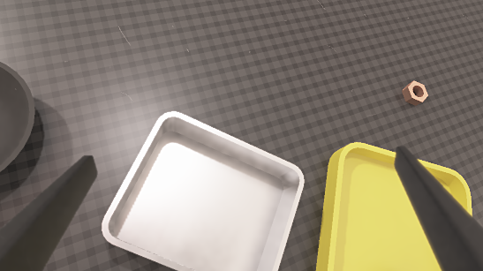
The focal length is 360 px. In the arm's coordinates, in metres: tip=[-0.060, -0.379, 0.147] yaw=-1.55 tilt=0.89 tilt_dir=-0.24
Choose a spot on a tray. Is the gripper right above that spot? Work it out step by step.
Tray: pixel (207, 207)
Where the gripper would land if lowered straight down: (193, 207)
Offset right in the picture: about 0.009 m
Offset up in the picture: about 0.001 m
Picture right, in the arm's axes = (cos(yaw), sin(yaw)) = (cos(-1.55), sin(-1.55)) = (0.021, -1.000)
Picture up, in the arm's axes = (-sin(yaw), cos(yaw)) = (1.000, 0.021)
Move = offset right * picture right + offset up * picture up = 0.009 * (0.021, -1.000) + 0.001 * (1.000, 0.021) = (0.001, -0.009) m
Goal = tip + move = (-0.060, -0.379) + (0.001, -0.009) = (-0.059, -0.388) m
Length of the move = sqrt(0.001^2 + (-0.009)^2) = 0.009 m
Lined up (within 0.02 m)? 0.009 < 0.02, so yes
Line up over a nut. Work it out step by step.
Nut: pixel (418, 92)
Where the gripper would land if lowered straight down: (193, 207)
Offset right in the picture: about 0.209 m
Offset up in the picture: about 0.110 m
Picture right, in the arm's axes = (cos(yaw), sin(yaw)) = (cos(-1.55), sin(-1.55)) = (0.021, -1.000)
Picture up, in the arm's axes = (-sin(yaw), cos(yaw)) = (1.000, 0.021)
Move = offset right * picture right + offset up * picture up = 0.209 * (0.021, -1.000) + 0.110 * (1.000, 0.021) = (0.114, -0.207) m
Goal = tip + move = (-0.060, -0.379) + (0.114, -0.207) = (0.054, -0.586) m
Length of the move = sqrt(0.114^2 + (-0.207)^2) = 0.236 m
Lined up before moving (within 0.02 m)? 0.236 >= 0.02, so no
